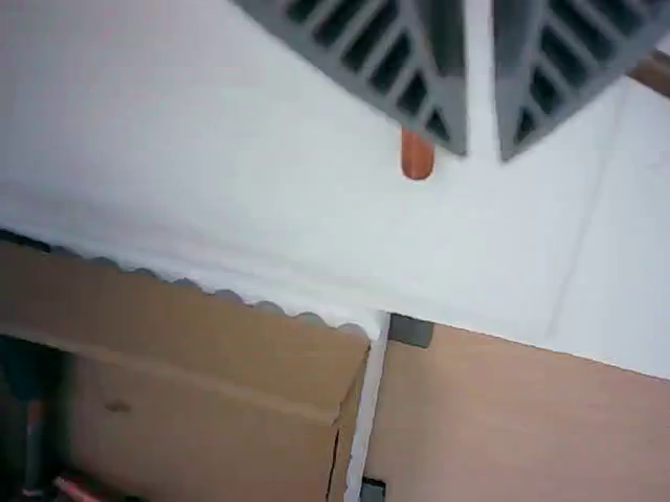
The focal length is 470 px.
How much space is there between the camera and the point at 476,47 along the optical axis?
224mm

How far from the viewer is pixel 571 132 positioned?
0.224 m

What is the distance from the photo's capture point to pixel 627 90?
209 mm
